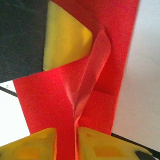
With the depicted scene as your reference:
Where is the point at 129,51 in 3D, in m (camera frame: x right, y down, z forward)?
(0.030, -0.018, 0.101)

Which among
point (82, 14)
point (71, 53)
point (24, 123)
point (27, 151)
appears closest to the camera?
point (27, 151)

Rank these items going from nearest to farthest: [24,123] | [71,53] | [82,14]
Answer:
[71,53], [82,14], [24,123]

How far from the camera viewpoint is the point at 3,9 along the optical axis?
0.071 meters

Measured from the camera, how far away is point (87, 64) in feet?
0.371

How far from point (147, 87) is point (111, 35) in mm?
39

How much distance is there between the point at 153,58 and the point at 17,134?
0.139 m

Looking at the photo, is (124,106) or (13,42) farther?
(124,106)

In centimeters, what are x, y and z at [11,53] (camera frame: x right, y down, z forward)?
(-3.4, -1.3, 7.6)

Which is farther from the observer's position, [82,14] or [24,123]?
[24,123]

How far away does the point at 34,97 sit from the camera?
143 mm

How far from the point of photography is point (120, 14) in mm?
103

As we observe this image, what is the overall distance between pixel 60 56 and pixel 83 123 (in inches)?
2.23

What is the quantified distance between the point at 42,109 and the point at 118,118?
6.7 cm

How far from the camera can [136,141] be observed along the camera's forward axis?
10.2cm

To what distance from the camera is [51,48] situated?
0.265 ft

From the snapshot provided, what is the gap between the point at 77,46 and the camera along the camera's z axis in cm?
9.5

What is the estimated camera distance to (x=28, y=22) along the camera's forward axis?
7.5 centimetres

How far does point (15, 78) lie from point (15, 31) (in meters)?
0.024

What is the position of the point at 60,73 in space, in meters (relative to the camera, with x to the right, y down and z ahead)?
(-0.016, -0.005, 0.127)

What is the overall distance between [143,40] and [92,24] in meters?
0.036

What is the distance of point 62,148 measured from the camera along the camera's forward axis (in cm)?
13.0

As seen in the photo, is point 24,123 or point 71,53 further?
point 24,123
